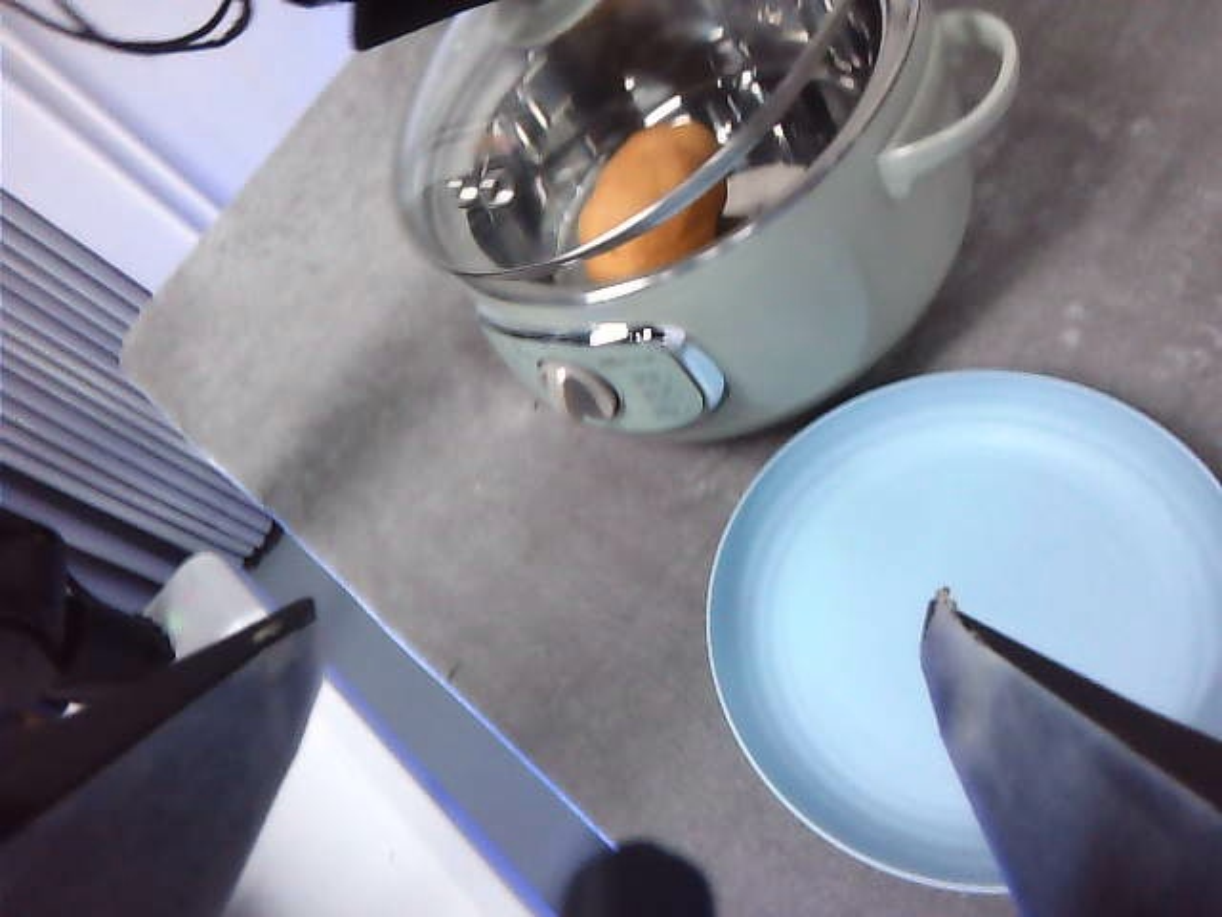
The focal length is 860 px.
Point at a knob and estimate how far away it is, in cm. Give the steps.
Location: (579, 392)
Edge pixels: (540, 373), (617, 412)
Apparent span = sqrt((617 - 540)^2 + (412 - 373)^2) = 86 px
Actual span ≈ 3.8 cm
Depth = focal length * actual span / apparent span = 860 * 3.8 / 86 = 38.0 cm
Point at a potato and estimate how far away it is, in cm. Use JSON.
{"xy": [659, 153], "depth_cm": 39.9}
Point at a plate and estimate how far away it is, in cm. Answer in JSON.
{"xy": [1020, 491], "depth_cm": 35.9}
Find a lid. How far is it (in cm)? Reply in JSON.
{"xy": [537, 90], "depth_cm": 44.2}
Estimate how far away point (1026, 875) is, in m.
0.106
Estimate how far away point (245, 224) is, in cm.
78.1
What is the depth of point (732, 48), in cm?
43.6
